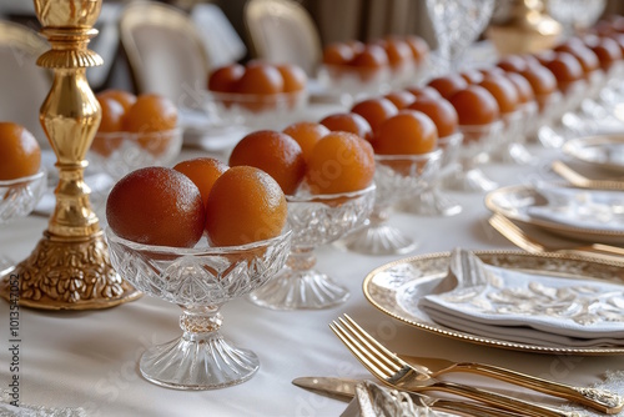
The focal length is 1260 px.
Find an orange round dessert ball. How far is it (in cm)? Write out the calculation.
Position in the image: (156, 209)
Edges: (109, 199), (204, 217)
Span in pixels = sqrt((204 - 109)**2 + (217 - 199)**2) = 97 px
Real span ~ 5.0 cm
Depth = focal length * real span / span in pixels = 1260 * 5.0 / 97 = 64.9 cm
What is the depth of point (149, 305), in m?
0.775
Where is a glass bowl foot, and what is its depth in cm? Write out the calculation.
Position in the image: (197, 363)
Edges: (139, 363), (258, 362)
Span in pixels = sqrt((258 - 139)**2 + (363 - 362)**2) = 119 px
Real span ~ 6.4 cm
Depth = focal length * real span / span in pixels = 1260 * 6.4 / 119 = 67.8 cm
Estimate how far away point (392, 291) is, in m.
0.765
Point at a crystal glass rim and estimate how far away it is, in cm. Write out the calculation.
Position in the image: (202, 249)
Edges: (107, 236), (290, 236)
Span in pixels = 290 - 107 = 183 px
Real span ~ 9.3 cm
Depth = focal length * real span / span in pixels = 1260 * 9.3 / 183 = 64.0 cm
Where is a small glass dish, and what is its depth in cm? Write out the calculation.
Position in the image: (197, 305)
Edges: (195, 387), (202, 240)
Span in pixels = sqrt((202 - 195)**2 + (387 - 240)**2) = 147 px
Real span ~ 7.7 cm
Depth = focal length * real span / span in pixels = 1260 * 7.7 / 147 = 66.0 cm
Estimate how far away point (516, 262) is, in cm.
83.3
